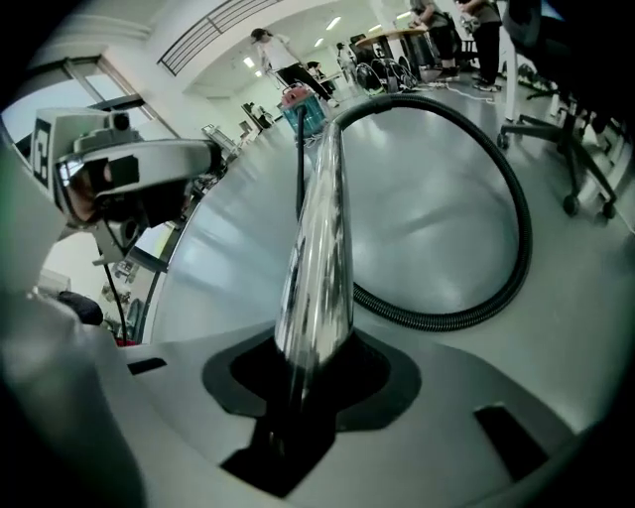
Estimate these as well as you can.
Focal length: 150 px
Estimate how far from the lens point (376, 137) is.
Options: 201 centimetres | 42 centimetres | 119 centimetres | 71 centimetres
71 centimetres
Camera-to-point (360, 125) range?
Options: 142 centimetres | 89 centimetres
89 centimetres
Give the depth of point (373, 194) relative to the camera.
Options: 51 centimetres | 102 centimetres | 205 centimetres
51 centimetres
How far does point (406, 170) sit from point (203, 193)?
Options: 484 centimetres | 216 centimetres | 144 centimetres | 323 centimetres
323 centimetres
